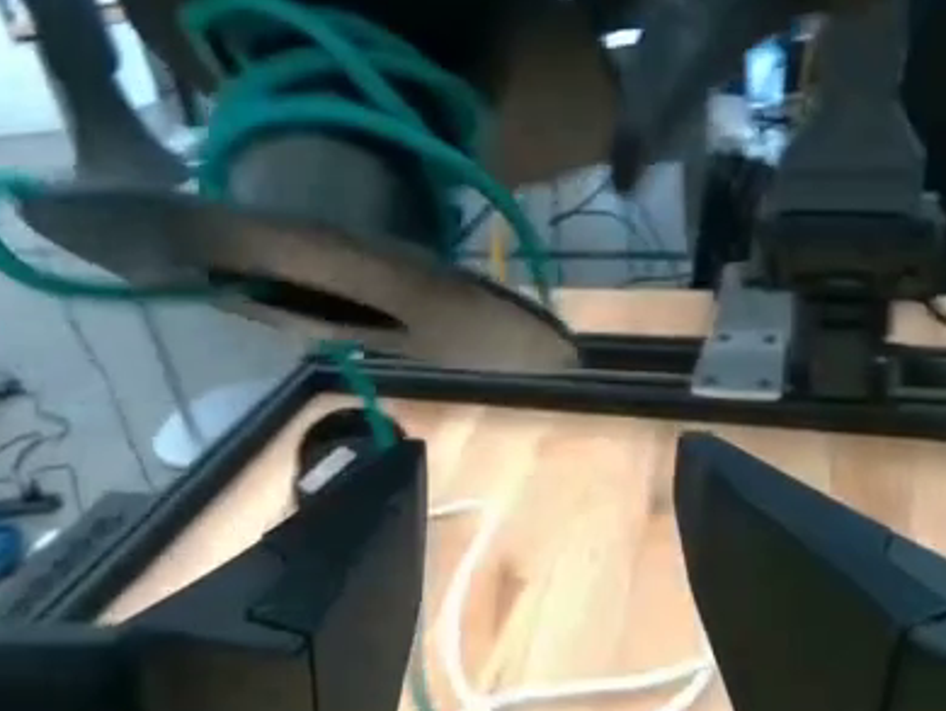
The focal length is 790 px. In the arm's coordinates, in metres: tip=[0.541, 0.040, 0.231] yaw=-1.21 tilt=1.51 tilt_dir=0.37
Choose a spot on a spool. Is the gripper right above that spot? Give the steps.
Spool: pixel (316, 253)
Spot straight below the gripper: (559, 474)
Gap right in the picture: about -0.021 m
Gap up in the picture: about -0.017 m (measured in the arm's xy plane; from this camera angle, the point appears above the landing spot)
Picture right, in the arm's axes = (cos(yaw), sin(yaw)) = (cos(-1.21), sin(-1.21)) = (0.353, -0.936)
Picture up, in the arm's axes = (-sin(yaw), cos(yaw)) = (0.936, 0.353)
Move = gap right * picture right + gap up * picture up = -0.021 * (0.353, -0.936) + (-0.017) * (0.936, 0.353) = (-0.023, 0.014) m
New position = tip + move = (0.541, 0.040) + (-0.023, 0.014) = (0.518, 0.054) m
Length of the move = sqrt((-0.023)^2 + 0.014^2) = 0.027 m
Lined up (within 0.02 m)? 0.027 >= 0.02, so no
